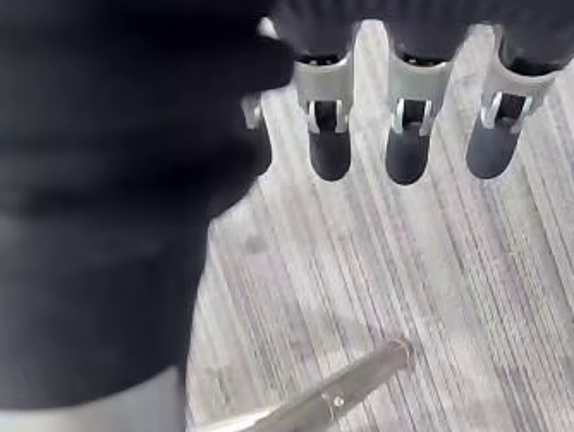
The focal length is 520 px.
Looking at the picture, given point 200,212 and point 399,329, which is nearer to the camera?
point 200,212

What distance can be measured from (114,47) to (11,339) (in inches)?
1.43

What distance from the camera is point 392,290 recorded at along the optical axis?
0.612 meters

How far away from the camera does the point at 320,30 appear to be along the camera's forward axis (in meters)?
0.098

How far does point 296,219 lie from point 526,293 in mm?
292

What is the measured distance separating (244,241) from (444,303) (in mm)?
278

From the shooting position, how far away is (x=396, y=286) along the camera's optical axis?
1.999ft

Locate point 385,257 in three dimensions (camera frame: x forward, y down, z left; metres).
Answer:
(0.616, 0.050, -0.120)

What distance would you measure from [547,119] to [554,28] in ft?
1.654

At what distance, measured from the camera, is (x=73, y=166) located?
0.176 feet

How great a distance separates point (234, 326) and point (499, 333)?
1.149ft

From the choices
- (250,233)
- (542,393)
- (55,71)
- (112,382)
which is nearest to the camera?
(55,71)

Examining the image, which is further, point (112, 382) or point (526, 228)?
point (526, 228)

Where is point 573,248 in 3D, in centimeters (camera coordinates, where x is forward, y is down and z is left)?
(52.4, 3.4, -30.3)

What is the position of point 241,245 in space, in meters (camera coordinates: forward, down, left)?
(0.710, 0.041, 0.060)

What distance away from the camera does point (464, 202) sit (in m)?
0.574

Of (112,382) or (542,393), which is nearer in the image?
(112,382)

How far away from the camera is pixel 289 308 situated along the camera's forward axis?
26.55 inches

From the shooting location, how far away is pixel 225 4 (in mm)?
55

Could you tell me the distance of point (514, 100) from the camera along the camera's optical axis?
138mm

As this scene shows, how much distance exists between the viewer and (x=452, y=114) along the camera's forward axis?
58.3 centimetres

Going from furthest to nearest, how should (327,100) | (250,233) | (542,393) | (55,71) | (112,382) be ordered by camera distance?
(250,233) → (542,393) → (327,100) → (112,382) → (55,71)

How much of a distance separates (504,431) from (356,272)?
25.3cm
